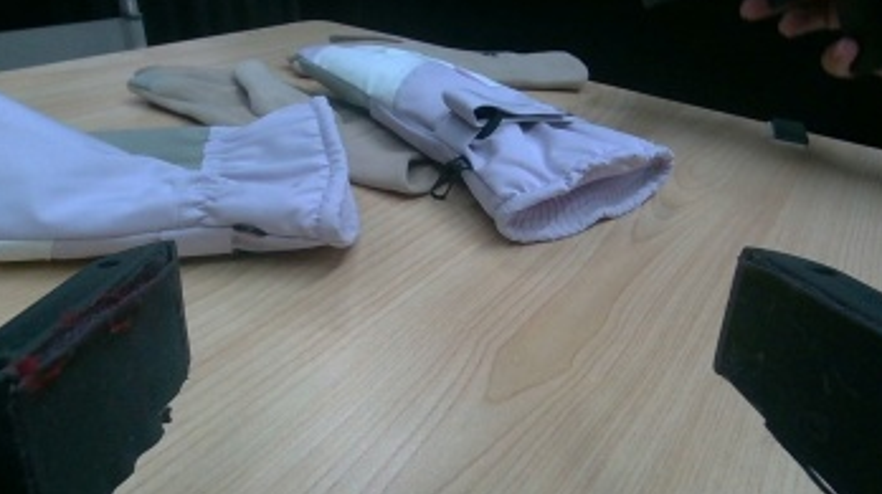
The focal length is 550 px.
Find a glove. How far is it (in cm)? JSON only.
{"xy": [558, 173], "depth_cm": 24.4}
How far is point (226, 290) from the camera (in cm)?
21.2
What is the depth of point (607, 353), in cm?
19.2
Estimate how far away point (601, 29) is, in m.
0.525
